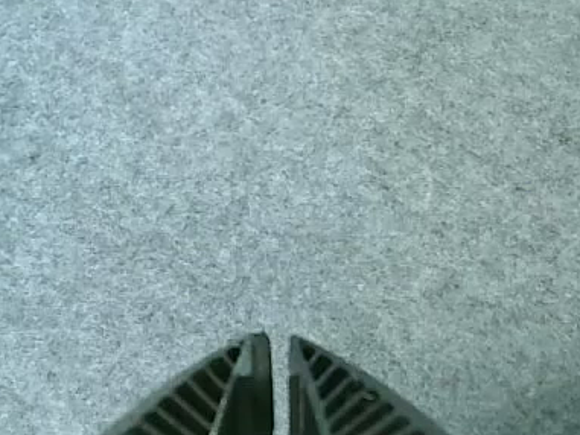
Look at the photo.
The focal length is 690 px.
How far apart are the surface at [507, 230] and the surface at [277, 17] in real space, point to point? Roughly is fine. Tell me briefly.
Answer: Roughly 162 millimeters in a straight line.
How far apart are the surface at [235, 400] and the surface at [486, 73] in real space, point to point? Roughly is fine. Tell me briefly.
Answer: Roughly 273 millimeters in a straight line.
How far apart are the surface at [457, 417] and the surface at [6, 105] in real space, point to point? Roughly is fine. Tell me briefly.
Answer: Roughly 257 millimeters in a straight line.
Does the camera see the surface at [507, 230] from a shorter distance than the surface at [235, 400]? (yes/no)
Answer: no
How far into the scene is the surface at [457, 417], counting from the camera? Roughly is fine. Tell me briefly.
Answer: Depth: 276 millimeters.
Distance of the surface at [6, 105] from camera < 700 millimeters? (yes/no)
Answer: yes
Does the surface at [151, 210] sit beyond the 800 millimeters mark from the camera? (yes/no)
Answer: no
How far from the camera would you say the surface at [277, 17] is? Roughly is fine. Tell me briefly.
Answer: 365 millimeters.
